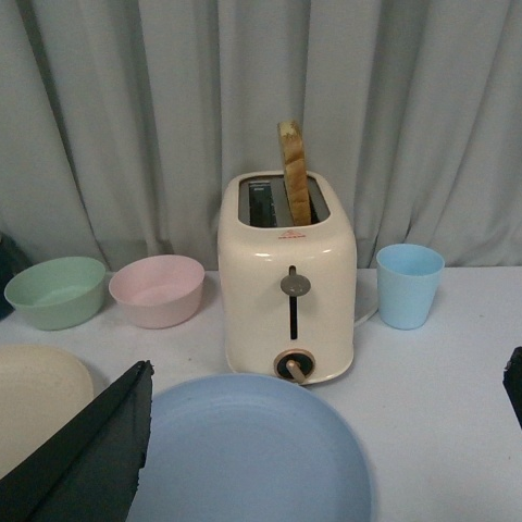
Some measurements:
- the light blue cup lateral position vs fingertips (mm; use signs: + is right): 144
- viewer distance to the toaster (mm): 353
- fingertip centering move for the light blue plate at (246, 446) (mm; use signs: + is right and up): -35, -251
